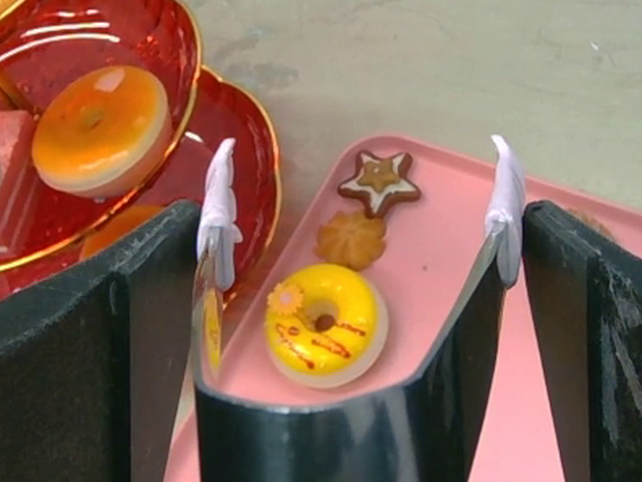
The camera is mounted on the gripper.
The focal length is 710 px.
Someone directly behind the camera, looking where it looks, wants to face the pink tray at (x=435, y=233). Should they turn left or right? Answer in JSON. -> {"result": "right"}
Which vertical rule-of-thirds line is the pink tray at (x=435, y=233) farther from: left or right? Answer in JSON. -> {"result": "left"}
